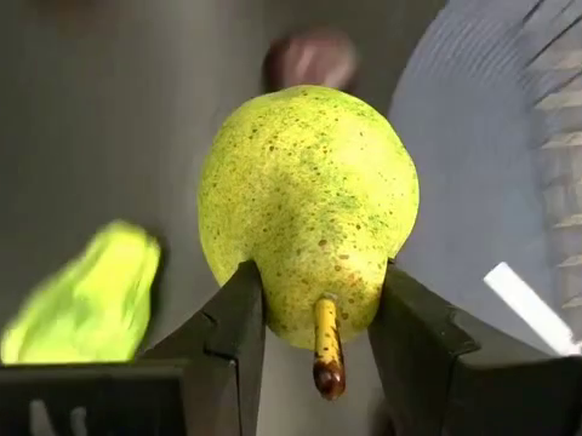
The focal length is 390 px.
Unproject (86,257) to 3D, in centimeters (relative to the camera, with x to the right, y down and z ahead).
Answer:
(-12.2, 2.3, 23.2)

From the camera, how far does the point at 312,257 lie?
0.088m

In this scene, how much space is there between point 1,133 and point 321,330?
28.2cm

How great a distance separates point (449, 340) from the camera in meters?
0.064

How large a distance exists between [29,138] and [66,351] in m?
0.148

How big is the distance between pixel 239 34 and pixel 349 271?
0.775 ft

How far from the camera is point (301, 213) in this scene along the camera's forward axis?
9.5cm

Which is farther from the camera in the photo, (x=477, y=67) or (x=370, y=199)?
(x=477, y=67)

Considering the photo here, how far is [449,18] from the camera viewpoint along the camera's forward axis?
0.277 m

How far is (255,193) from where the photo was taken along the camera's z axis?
0.104m

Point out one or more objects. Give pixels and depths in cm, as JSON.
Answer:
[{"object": "brown stem", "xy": [324, 345], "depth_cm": 7.7}]

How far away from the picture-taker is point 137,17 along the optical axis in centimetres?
26.8

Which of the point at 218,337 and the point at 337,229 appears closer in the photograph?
the point at 218,337

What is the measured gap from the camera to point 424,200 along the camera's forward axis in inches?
10.75

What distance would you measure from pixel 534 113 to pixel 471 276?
12.5cm

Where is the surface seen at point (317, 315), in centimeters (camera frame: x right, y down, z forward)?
(0.6, 2.1, 8.5)

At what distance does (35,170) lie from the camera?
26.1 centimetres

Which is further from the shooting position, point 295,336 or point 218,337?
point 295,336
